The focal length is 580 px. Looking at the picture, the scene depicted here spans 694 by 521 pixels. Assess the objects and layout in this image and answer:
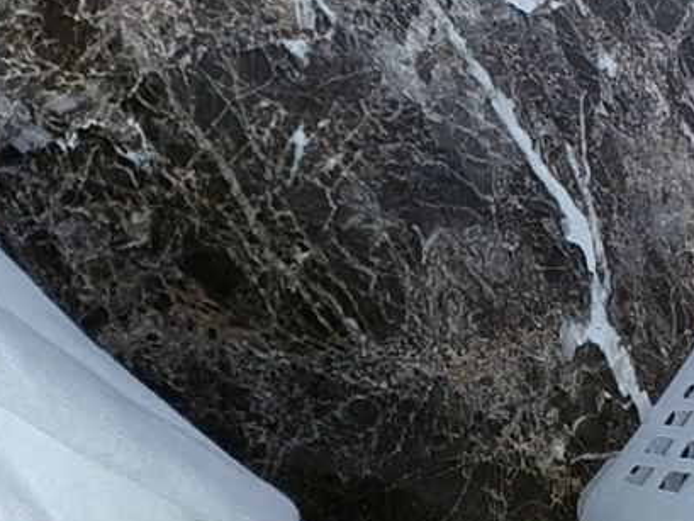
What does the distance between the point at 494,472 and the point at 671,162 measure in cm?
11.6

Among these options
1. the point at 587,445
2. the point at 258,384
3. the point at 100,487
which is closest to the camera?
the point at 100,487

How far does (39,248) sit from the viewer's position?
0.339ft

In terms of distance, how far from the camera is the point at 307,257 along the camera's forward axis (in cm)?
12.5

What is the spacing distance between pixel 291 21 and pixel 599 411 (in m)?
0.140

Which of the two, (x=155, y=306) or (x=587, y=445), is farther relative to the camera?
(x=587, y=445)

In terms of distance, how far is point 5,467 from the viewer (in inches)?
3.75

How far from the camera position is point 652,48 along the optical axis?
17.2cm

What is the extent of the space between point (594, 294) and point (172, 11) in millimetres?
135

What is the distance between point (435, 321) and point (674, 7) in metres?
0.152

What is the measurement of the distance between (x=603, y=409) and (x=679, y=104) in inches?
4.21

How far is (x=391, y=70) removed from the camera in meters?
0.132

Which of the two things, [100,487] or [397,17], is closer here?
[100,487]

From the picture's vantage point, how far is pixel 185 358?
11.5 cm

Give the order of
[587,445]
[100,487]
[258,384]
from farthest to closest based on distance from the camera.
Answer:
[587,445]
[258,384]
[100,487]

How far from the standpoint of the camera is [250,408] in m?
0.121

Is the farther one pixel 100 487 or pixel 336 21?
pixel 336 21

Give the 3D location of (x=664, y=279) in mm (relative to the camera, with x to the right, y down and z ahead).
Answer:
(105, 7, 173)

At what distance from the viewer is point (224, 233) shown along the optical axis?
11.8 cm

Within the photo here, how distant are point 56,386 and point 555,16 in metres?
0.159

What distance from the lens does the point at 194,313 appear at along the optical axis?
0.380 feet

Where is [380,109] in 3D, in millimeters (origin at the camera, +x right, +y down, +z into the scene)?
(8, -35, 131)

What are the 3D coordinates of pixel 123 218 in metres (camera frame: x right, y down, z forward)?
(-0.045, -0.008, 0.110)
